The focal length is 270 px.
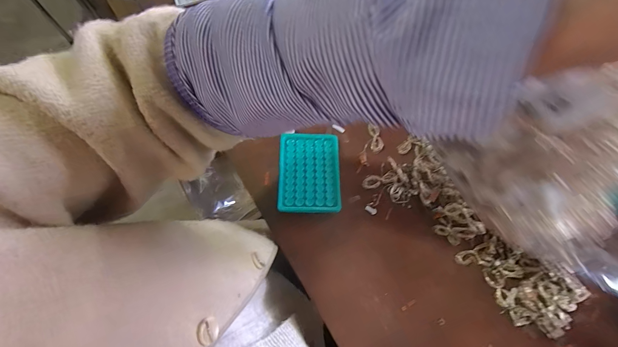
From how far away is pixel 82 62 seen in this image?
170 millimetres

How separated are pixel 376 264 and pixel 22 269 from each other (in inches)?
14.45

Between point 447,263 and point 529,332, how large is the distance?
0.128m

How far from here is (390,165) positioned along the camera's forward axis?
46.0 cm

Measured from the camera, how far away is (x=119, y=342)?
18.2 centimetres

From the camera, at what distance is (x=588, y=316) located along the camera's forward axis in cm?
37.7

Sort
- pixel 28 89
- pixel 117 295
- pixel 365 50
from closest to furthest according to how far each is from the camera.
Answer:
pixel 365 50, pixel 28 89, pixel 117 295

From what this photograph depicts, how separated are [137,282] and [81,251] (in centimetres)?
4.6

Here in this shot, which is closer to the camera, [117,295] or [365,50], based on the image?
[365,50]

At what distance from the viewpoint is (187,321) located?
0.229m

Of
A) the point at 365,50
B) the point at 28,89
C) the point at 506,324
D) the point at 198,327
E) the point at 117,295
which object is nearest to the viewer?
the point at 365,50

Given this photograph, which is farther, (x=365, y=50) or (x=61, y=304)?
(x=61, y=304)

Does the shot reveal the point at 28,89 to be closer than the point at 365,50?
No

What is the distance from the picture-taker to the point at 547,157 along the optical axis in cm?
14.8

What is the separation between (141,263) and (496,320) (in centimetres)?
43.8

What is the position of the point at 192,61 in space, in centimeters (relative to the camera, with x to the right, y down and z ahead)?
(-7.4, -7.1, 17.4)

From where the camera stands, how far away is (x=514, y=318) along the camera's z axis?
1.180ft

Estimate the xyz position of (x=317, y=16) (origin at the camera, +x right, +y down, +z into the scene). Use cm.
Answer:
(0.4, -6.9, 12.1)

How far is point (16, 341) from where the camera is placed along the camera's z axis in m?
0.142

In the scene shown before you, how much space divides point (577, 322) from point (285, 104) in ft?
1.642

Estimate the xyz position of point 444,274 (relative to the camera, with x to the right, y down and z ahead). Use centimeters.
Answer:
(19.6, 14.6, 39.9)

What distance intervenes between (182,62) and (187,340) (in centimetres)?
21.4

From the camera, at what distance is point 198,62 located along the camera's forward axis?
0.172 meters
